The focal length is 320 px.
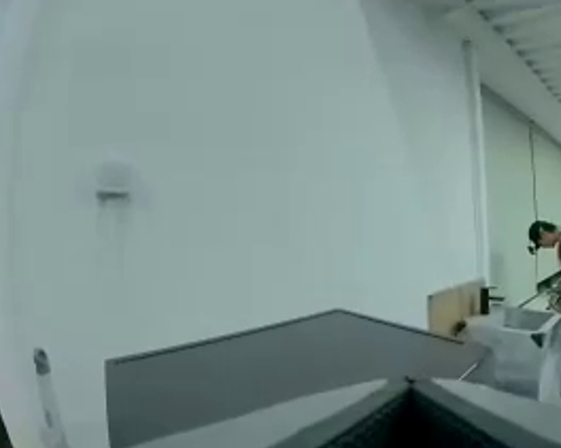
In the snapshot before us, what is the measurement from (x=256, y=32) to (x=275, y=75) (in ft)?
0.575

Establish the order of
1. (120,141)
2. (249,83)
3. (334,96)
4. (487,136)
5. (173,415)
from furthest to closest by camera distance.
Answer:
(487,136)
(334,96)
(249,83)
(120,141)
(173,415)

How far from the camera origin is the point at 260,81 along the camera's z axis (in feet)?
3.777

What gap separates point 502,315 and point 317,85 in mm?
1728

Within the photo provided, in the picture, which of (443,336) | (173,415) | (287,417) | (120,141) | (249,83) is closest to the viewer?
(287,417)

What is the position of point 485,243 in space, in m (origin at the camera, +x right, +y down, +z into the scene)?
(1.388, 0.143, 1.890)

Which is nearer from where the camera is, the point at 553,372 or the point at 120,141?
the point at 120,141

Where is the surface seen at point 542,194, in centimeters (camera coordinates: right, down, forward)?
(310.1, -37.1, 296.2)

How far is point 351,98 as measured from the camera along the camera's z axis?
135.6 centimetres

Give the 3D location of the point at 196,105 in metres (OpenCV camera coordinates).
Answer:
(-0.283, -0.375, 1.052)

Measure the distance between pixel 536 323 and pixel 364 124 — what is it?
162.0 centimetres

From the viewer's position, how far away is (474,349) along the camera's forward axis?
508 mm

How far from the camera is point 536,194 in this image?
2.820 metres

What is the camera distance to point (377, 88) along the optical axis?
1.430 metres

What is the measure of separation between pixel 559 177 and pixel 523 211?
1754 millimetres

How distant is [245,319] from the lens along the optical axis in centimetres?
112.0

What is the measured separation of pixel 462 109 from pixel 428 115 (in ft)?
1.480

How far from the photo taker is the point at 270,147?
117.4 cm

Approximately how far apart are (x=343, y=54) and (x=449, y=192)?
1.033 metres

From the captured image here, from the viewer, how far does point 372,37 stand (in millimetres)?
1420

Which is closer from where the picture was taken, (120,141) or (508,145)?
(120,141)

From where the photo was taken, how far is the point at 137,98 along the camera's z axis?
96.8 centimetres

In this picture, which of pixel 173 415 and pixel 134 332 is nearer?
pixel 173 415
